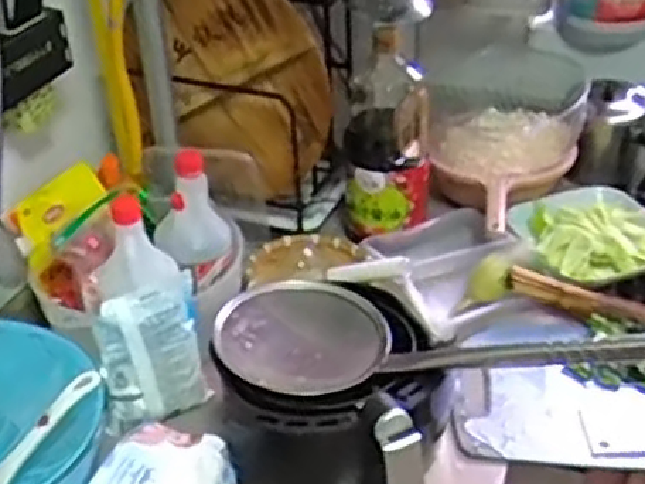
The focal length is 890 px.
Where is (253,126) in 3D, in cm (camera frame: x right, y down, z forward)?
(-8.5, -14.3, 111.1)

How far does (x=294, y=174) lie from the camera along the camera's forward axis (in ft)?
3.73

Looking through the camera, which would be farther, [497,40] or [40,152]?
[497,40]

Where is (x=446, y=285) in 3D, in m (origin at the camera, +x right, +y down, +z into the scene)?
(0.157, 0.055, 1.134)

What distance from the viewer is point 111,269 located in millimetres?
935

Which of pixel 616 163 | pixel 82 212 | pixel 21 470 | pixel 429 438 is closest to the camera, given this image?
pixel 21 470

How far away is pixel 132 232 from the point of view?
0.92 m

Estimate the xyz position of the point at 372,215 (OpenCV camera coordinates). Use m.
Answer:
(0.066, -0.034, 1.168)

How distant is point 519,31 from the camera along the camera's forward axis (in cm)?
125.1

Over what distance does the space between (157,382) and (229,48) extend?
1.390ft

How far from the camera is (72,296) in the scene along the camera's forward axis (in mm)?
1010

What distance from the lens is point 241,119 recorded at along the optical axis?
3.647 feet

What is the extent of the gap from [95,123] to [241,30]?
0.702 ft

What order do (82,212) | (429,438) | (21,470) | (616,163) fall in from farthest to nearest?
(616,163) > (82,212) > (429,438) > (21,470)

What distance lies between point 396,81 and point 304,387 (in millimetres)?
422

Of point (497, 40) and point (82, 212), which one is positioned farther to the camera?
point (497, 40)

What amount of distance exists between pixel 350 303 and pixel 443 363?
0.16 metres

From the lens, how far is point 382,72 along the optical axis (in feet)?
3.63

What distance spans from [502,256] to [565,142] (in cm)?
26.9

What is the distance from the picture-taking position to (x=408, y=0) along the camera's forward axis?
1112 mm

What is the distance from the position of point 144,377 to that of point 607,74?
0.89 meters

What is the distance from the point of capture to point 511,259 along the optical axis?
107.3 centimetres
